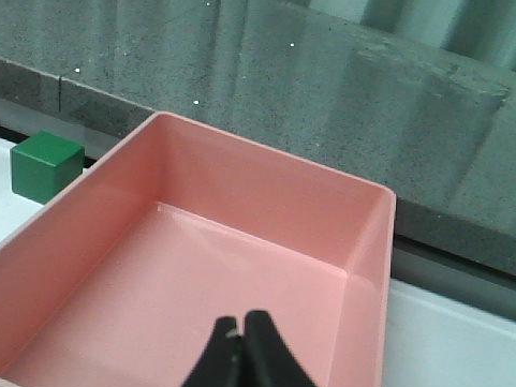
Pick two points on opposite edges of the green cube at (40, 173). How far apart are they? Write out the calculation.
Actual span ≈ 6.7 cm
Endpoints: (31, 199), (56, 135)
Span in pixels = √((56 - 31)² + (199 - 135)²) = 69 px
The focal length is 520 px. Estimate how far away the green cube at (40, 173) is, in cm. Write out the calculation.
Distance = focal length × actual span / span in pixels = 520 × 6.7 / 69 = 50.5 cm
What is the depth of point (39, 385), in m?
0.35
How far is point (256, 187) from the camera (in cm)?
50.2
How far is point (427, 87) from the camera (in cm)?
78.3
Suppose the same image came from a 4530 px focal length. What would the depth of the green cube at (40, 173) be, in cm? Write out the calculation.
Distance = focal length × actual span / span in pixels = 4530 × 6.7 / 69 = 439.9 cm
